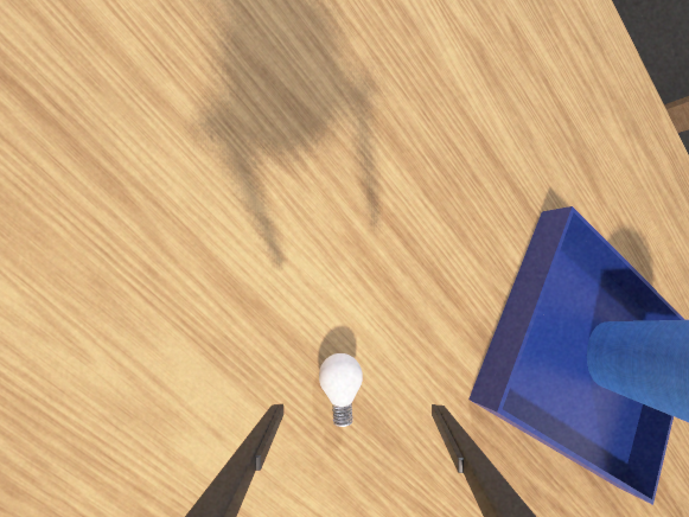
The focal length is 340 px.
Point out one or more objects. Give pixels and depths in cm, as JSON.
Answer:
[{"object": "cup", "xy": [659, 365], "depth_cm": 26.1}, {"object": "tray", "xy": [561, 355], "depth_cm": 30.0}, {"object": "bulb", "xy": [340, 385], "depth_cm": 18.9}]

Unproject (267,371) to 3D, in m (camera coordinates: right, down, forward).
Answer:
(-0.045, 0.065, 0.197)

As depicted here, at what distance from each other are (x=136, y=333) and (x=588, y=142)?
0.405 metres

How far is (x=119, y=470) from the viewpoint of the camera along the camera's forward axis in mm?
164

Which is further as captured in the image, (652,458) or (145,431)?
(652,458)

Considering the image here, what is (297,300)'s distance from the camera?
20.6cm

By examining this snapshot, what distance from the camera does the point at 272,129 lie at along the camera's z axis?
20.4cm

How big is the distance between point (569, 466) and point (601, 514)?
67 mm

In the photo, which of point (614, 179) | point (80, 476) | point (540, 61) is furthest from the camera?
point (614, 179)

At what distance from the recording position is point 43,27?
159mm

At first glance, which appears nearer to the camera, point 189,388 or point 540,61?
point 189,388

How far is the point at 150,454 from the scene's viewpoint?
0.558ft

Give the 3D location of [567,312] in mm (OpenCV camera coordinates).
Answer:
(194, 47, 306)

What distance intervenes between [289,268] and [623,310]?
1.102 feet

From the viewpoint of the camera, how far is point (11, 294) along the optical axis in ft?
0.492

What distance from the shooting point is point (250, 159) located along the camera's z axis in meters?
0.198

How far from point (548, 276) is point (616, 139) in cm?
20.3

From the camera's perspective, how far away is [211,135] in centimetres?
18.9
